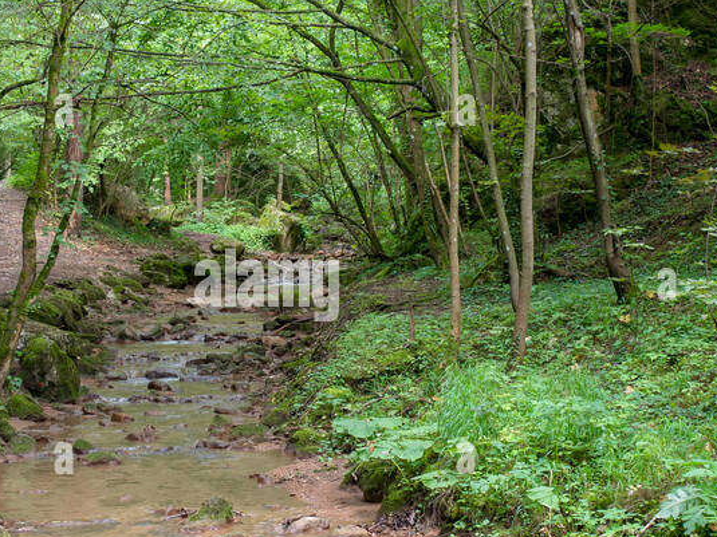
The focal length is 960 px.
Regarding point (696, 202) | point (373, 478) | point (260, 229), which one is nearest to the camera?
point (373, 478)

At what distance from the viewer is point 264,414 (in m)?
12.4

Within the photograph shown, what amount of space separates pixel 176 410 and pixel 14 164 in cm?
2056

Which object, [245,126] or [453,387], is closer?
[453,387]

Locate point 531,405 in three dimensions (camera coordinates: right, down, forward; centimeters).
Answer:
(145, 117, 823)

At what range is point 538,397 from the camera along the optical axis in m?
8.41

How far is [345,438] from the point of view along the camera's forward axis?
10.1m

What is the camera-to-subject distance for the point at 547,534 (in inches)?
269

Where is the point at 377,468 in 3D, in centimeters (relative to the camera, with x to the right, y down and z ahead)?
(16, 183, 868)

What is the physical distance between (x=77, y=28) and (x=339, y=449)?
19.2ft

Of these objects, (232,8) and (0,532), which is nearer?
(0,532)

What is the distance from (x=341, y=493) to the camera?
29.6 feet

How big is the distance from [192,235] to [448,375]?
22920mm

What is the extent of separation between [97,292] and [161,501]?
452 inches

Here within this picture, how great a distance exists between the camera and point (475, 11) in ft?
49.4

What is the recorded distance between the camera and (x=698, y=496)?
239 inches

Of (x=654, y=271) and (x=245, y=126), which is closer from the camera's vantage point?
(x=654, y=271)

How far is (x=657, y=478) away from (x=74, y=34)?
8428 mm

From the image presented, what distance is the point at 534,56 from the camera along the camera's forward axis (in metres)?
9.31

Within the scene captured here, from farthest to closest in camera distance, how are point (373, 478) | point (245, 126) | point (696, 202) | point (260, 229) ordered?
1. point (260, 229)
2. point (245, 126)
3. point (696, 202)
4. point (373, 478)

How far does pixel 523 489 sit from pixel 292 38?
9284mm

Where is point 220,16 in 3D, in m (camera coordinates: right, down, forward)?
(-1.78, -3.17, 12.35)

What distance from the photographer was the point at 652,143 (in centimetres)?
1451
